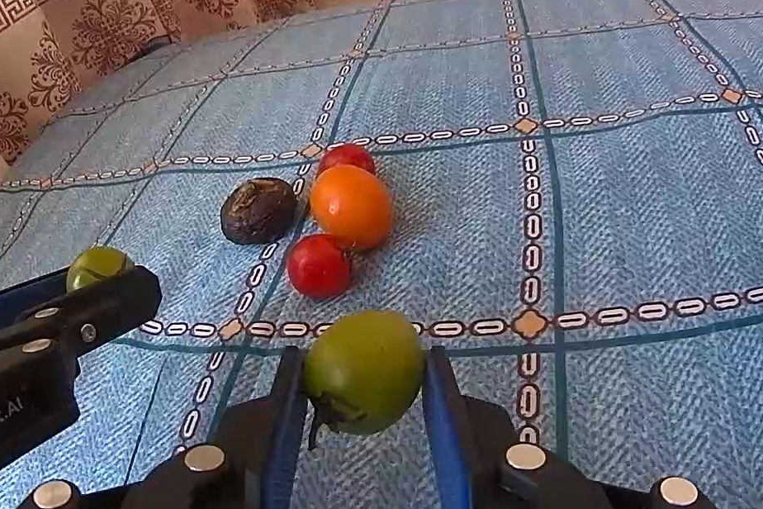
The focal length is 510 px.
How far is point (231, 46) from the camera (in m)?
0.49
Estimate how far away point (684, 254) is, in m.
0.17
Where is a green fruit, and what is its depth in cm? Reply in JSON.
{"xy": [363, 371], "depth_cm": 10.7}
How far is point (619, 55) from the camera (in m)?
0.29
